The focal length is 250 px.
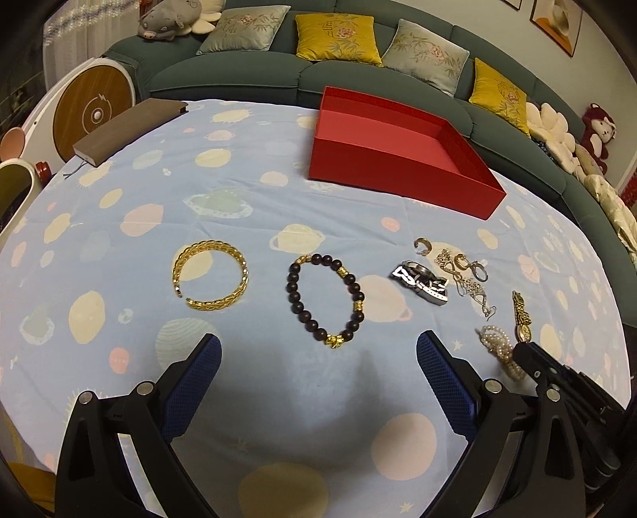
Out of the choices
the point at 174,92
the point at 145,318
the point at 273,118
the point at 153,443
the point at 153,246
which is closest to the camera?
the point at 153,443

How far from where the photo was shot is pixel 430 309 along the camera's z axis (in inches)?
7.13

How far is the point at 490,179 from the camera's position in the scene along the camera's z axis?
25.7 centimetres

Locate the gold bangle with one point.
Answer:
(211,275)

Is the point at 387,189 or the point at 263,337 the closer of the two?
the point at 263,337

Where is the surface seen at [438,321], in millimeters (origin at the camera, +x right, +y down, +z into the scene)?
(93, 42, 175)

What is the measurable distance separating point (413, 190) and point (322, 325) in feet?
0.592

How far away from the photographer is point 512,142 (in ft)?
2.389

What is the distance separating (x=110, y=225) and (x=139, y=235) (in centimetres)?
4.9

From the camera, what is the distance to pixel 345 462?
111 millimetres

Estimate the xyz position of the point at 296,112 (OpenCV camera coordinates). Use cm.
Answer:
(-4.0, -26.5, 36.0)

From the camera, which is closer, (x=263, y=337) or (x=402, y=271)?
(x=263, y=337)

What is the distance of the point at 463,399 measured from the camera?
0.211ft

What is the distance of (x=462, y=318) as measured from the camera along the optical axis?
18.0cm

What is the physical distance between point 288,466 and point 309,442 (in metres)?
0.019

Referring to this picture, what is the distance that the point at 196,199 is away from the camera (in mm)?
210

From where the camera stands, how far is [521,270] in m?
0.231

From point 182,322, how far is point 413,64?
1368mm

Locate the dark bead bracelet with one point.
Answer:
(325, 303)
